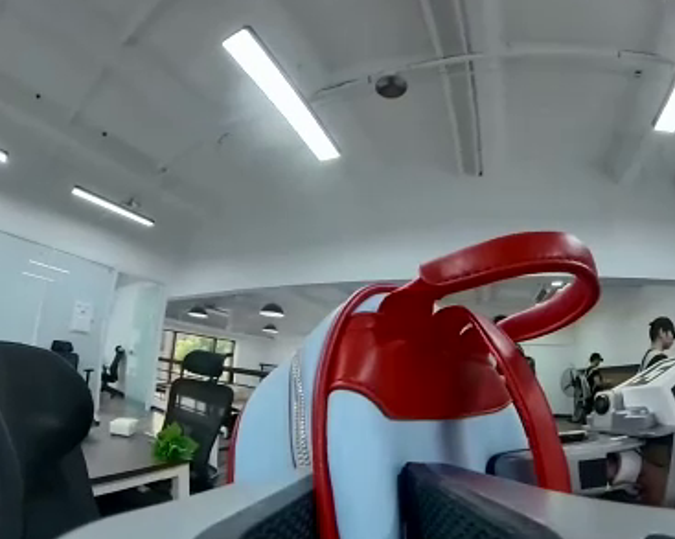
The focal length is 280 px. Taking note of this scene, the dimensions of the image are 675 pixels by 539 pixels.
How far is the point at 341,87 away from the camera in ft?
6.29

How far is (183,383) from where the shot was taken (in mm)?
1507

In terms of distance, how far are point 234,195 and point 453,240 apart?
351.5cm

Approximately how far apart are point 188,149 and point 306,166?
5.314 feet

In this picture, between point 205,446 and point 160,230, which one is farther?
point 160,230

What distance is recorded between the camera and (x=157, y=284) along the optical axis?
5.15 m

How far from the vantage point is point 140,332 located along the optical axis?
5.05m

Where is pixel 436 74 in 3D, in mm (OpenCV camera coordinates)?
(796, -1751, 2181)

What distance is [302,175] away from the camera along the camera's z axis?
12.983 ft

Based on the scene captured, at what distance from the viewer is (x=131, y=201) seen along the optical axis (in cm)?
349.9

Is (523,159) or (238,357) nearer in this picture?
(523,159)

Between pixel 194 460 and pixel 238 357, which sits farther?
pixel 238 357

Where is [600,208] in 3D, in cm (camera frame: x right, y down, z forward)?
(274.6, -80.4, 224.1)

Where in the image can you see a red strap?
(331, 521)

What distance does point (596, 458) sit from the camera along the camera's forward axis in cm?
8.7

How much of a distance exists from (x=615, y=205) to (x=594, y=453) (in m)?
3.60

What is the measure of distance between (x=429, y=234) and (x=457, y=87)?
1.50 m

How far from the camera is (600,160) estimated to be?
2.29 m
